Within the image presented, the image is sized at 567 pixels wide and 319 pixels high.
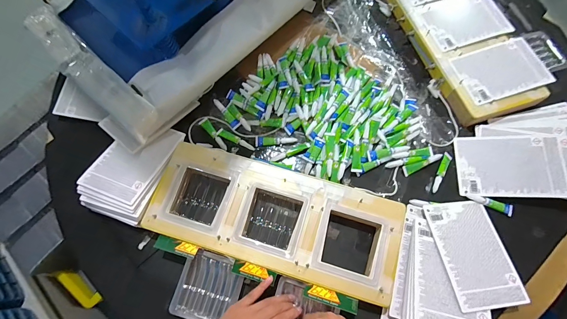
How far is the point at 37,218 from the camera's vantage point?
2.147 ft

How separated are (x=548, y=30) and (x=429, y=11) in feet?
0.913

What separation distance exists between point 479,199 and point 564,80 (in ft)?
1.088

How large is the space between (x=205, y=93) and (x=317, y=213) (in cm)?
34.8

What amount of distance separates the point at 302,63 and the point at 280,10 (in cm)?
11.6

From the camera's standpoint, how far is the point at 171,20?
508 millimetres

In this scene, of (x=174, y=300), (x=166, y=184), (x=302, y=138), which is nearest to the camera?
(x=174, y=300)

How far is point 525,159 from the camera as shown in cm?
51.5

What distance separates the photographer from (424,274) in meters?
0.455

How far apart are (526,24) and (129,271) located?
98.0 centimetres

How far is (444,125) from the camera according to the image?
575mm

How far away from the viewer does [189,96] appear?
0.564 meters

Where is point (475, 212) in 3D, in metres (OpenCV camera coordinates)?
(0.341, 0.094, 0.507)

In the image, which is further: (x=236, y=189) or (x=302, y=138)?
(x=302, y=138)

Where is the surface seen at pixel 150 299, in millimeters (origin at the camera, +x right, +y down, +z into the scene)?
(-224, 236, 481)

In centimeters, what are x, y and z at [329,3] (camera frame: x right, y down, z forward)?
(11.3, -38.3, 69.9)

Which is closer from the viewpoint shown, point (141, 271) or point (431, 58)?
point (141, 271)

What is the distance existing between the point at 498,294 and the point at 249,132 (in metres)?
0.500

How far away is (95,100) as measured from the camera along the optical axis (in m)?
0.572

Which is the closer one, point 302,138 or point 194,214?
point 194,214

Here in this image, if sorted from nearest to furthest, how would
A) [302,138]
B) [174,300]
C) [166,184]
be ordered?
[174,300] → [166,184] → [302,138]

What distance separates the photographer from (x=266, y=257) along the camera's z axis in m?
0.466

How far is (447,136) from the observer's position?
1.855ft
